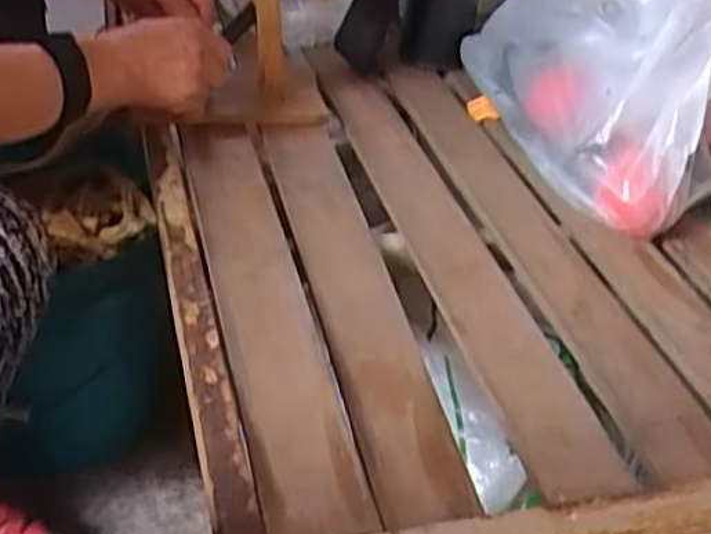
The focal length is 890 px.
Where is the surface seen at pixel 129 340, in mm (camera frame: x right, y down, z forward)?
(-196, 63, 792)

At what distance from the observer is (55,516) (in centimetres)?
89.0

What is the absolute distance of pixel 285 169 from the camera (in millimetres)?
738

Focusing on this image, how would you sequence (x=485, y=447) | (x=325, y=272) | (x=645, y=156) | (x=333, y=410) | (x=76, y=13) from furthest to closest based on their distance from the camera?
(x=76, y=13), (x=485, y=447), (x=645, y=156), (x=325, y=272), (x=333, y=410)

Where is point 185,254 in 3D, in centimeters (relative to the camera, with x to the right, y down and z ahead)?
(-11.8, -0.9, 63.1)

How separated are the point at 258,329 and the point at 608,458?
228mm

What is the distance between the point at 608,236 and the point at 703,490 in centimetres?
28.3

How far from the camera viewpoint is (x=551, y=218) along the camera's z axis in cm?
77.3

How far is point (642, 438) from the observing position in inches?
21.38

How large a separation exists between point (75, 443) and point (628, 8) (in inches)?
26.42

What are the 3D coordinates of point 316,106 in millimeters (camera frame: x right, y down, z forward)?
(-35, -148, 823)

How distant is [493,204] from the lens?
2.574 ft

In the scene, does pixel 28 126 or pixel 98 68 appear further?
pixel 98 68

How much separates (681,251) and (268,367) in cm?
39.0

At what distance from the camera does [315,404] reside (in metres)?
0.532

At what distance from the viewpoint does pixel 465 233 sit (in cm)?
70.0

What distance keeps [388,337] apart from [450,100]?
43.9 cm

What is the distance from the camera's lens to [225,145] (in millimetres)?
769

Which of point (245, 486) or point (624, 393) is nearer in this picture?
point (245, 486)

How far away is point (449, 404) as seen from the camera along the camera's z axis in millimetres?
840

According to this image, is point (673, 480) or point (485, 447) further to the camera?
point (485, 447)

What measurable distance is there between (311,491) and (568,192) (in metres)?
0.409

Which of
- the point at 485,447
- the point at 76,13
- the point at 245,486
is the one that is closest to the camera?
the point at 245,486
